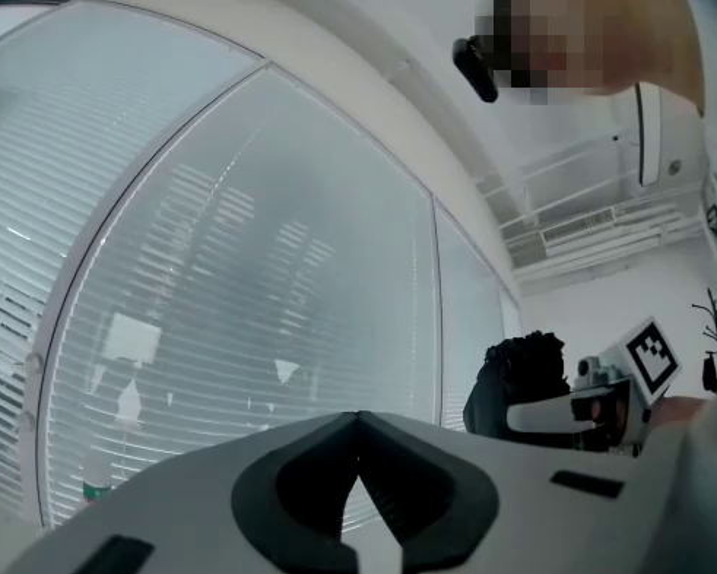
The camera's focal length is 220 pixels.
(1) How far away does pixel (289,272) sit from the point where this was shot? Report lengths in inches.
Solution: 21.3 inches
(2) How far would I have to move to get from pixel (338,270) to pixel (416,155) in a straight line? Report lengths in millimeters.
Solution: 1207 millimeters
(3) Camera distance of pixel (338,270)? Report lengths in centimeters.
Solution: 64.8 centimeters
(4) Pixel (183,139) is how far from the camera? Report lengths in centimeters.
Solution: 43.4 centimeters
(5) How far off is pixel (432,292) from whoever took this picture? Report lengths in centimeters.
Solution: 98.1 centimeters
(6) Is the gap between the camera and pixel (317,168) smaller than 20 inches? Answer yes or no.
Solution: no
